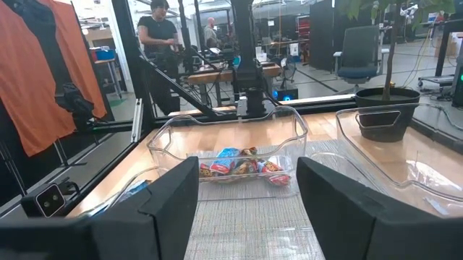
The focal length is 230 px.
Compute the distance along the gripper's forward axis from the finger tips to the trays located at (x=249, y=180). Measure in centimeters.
26.3
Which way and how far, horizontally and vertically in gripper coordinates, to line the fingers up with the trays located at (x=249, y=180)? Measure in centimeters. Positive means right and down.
[2.6, 17.6]
